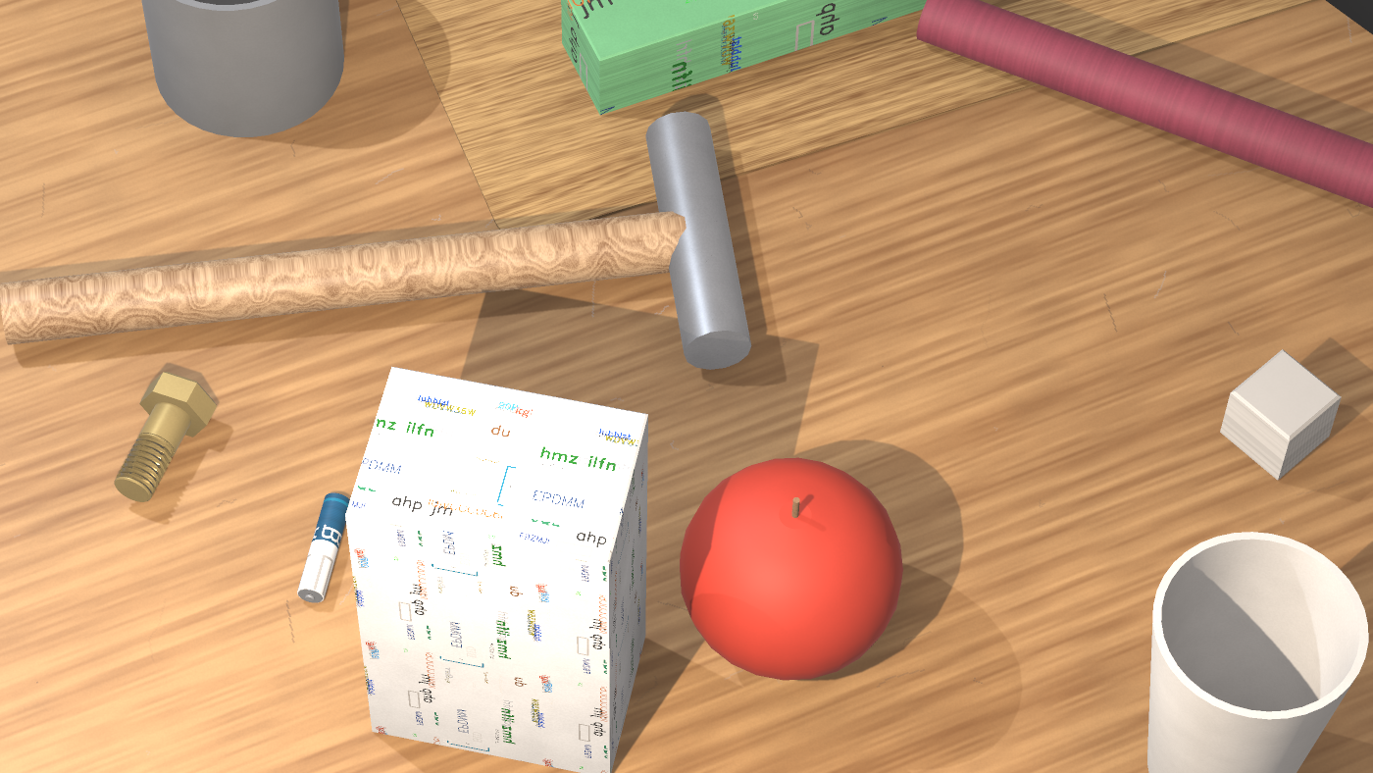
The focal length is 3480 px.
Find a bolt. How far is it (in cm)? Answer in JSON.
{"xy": [163, 432], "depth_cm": 134.6}
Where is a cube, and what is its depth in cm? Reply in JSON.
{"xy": [1280, 414], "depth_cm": 134.6}
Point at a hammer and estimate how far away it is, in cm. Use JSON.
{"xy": [437, 268], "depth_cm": 138.5}
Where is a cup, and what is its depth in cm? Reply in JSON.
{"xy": [1249, 654], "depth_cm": 127.8}
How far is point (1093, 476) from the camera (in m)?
1.365
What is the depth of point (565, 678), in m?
1.230
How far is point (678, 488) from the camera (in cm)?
135.8
